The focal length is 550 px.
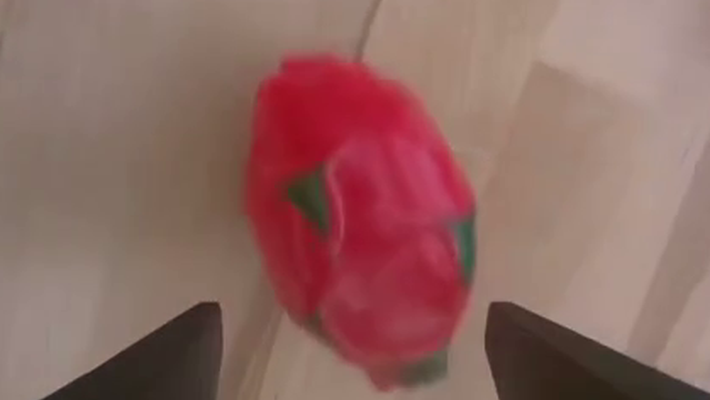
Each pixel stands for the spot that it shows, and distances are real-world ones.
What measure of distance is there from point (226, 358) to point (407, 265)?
0.07 metres

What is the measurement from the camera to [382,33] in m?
0.14

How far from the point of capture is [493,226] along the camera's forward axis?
0.549 feet

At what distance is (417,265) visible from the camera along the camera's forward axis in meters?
0.10

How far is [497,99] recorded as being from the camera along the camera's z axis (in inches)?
6.14

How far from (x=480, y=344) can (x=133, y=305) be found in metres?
0.11

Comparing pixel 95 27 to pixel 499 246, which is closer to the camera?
pixel 95 27

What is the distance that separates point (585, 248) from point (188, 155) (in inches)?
4.97

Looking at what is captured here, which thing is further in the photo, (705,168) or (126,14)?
(705,168)

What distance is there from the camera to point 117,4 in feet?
0.39

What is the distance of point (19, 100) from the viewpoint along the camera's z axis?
119mm

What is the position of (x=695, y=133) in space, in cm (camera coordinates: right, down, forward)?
(10.6, -2.1, 18.1)

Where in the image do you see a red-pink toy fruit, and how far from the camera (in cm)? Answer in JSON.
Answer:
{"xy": [363, 221], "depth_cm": 9.9}

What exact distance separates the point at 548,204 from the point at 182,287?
0.11m

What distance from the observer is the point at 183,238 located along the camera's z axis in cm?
13.9

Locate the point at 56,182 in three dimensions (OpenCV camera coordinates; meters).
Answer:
(-0.071, -0.004, 0.125)

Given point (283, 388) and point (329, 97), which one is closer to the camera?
point (329, 97)

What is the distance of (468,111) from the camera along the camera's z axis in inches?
6.07
